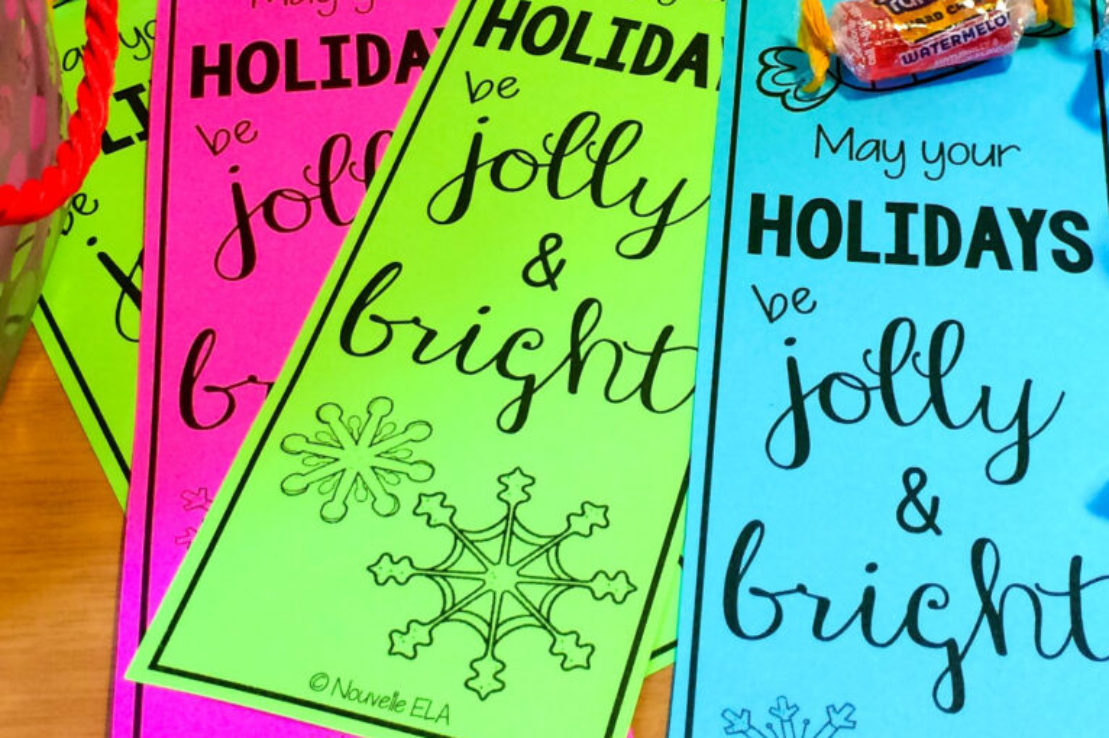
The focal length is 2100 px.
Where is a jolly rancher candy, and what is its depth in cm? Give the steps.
Position in the image: (927, 26)
Opposite edges: (799, 44), (1072, 2)
Span in the image = sqrt((1072 - 799)^2 + (44 - 2)^2) = 276 px
Real span ≈ 5.0 cm
Distance = focal length * real span / span in the image = 2100 * 5.0 / 276 = 38.0 cm
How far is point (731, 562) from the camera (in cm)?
33.3
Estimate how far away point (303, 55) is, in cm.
39.1
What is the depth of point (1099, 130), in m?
0.379
